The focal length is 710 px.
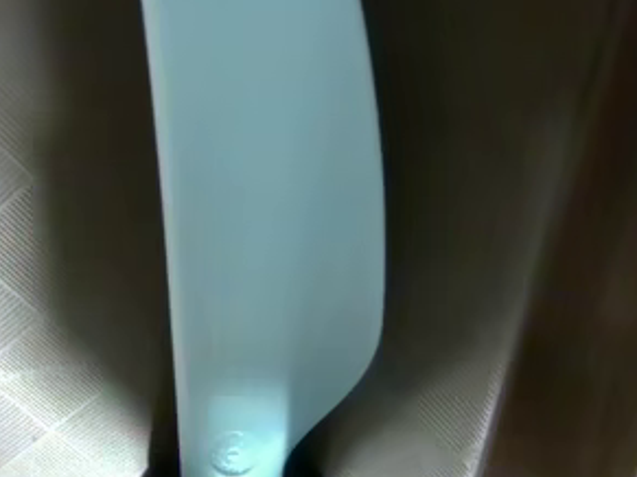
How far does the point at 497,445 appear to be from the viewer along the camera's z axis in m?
0.09

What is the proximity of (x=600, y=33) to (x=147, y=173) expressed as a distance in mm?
47

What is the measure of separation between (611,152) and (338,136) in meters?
0.03

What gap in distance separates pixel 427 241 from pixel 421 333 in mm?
12

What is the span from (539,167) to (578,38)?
0.01 m

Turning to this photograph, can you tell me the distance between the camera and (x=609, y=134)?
0.251 ft

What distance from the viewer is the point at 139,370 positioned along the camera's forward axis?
8.5 centimetres

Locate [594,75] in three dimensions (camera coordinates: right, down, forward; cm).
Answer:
(2.7, -1.6, 7.4)

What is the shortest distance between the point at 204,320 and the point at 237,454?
0.02 metres

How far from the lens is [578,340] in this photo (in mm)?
86

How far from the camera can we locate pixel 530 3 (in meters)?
0.07

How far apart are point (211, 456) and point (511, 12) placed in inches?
2.21

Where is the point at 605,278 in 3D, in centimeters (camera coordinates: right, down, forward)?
(3.1, 0.5, 8.2)

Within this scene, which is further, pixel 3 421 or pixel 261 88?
pixel 3 421

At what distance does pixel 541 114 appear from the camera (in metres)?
0.07

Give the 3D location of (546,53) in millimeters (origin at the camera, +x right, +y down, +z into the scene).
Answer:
(22, -18, 73)

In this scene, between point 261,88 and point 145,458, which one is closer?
point 261,88

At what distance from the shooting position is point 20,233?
0.08 metres

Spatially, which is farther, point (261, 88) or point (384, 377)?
point (384, 377)

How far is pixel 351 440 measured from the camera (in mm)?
92

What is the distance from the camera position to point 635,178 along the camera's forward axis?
0.256 feet
